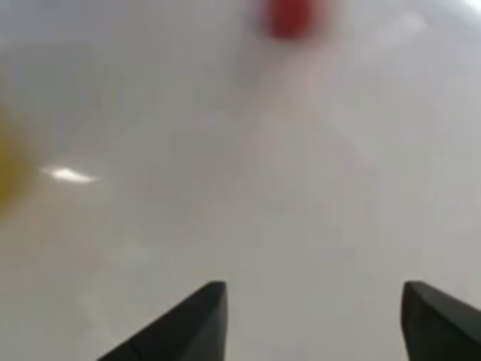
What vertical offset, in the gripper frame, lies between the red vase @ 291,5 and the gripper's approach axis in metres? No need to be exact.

0.09 up

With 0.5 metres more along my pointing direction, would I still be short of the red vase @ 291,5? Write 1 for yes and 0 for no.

0

